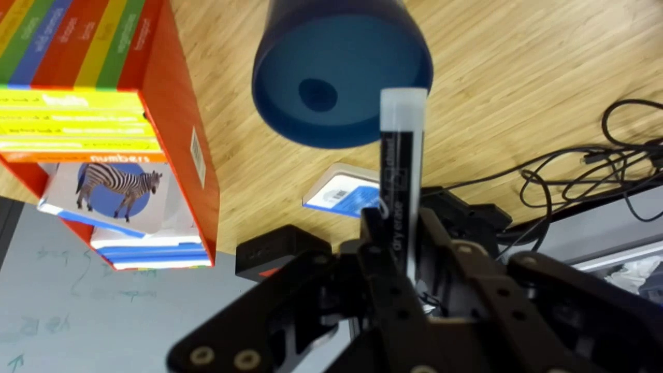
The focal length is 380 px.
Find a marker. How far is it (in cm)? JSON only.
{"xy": [401, 100], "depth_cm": 14.4}
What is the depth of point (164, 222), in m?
0.36
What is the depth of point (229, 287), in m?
1.29
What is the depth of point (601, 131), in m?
0.43
